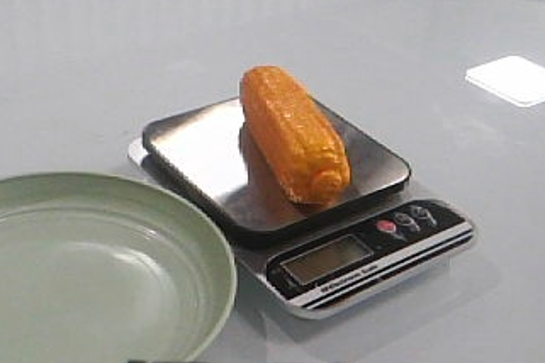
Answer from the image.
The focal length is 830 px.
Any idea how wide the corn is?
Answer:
4.3 centimetres
